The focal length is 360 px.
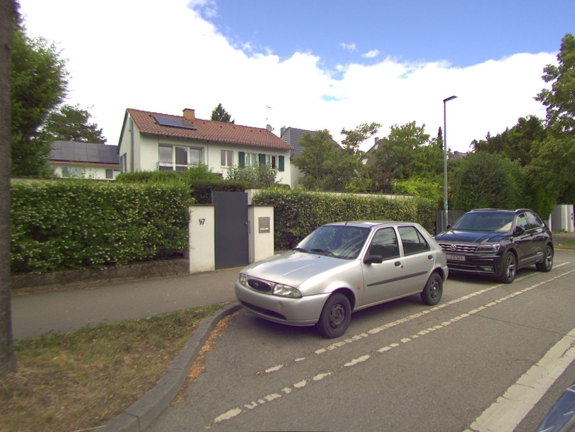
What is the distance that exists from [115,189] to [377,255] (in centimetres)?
494

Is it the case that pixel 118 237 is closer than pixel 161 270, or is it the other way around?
pixel 118 237

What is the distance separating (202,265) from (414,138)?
38544mm

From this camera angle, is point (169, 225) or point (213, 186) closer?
point (169, 225)

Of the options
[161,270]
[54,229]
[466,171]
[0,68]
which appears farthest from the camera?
[466,171]

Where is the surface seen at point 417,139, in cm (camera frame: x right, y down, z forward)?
(1497, -854, 4089)

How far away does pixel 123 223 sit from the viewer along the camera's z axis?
682 cm

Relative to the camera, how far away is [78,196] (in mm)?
6294

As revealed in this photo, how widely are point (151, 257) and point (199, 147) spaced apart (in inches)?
701

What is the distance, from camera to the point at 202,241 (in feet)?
26.0

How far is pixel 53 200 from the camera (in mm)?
6081

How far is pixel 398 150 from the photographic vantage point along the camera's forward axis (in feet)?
135

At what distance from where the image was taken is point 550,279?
807cm

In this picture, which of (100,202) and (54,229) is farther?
(100,202)

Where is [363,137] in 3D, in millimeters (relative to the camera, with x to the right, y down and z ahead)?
(3061, -3028, 14211)

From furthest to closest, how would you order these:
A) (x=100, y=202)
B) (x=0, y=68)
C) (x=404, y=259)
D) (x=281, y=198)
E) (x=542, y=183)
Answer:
(x=542, y=183)
(x=281, y=198)
(x=100, y=202)
(x=404, y=259)
(x=0, y=68)

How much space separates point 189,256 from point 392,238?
4404mm

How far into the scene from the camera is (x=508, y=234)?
7.95 meters

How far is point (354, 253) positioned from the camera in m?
4.94

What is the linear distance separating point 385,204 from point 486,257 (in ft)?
16.1

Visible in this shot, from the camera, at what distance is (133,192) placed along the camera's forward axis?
6964 millimetres

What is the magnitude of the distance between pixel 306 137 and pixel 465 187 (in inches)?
359

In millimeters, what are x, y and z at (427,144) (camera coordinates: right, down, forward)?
(16092, -7936, 40888)
